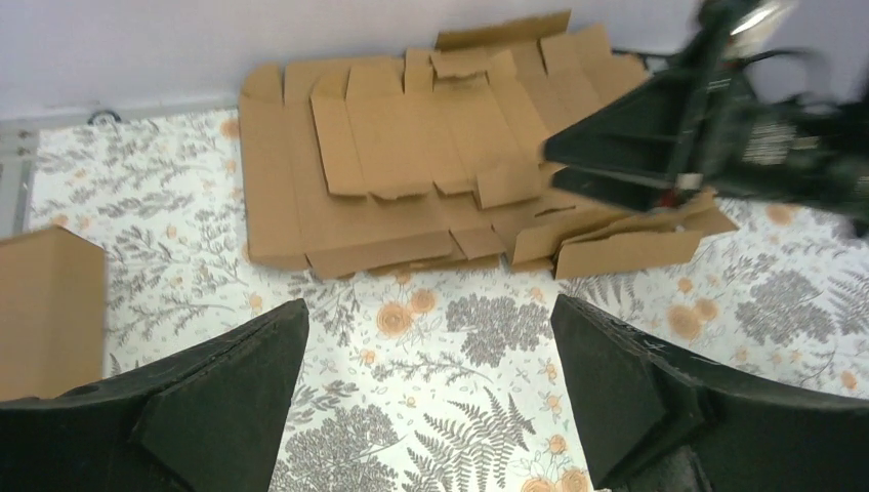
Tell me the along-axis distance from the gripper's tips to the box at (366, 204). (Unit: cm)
32.9cm
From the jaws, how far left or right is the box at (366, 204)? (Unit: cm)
left: 8.9cm
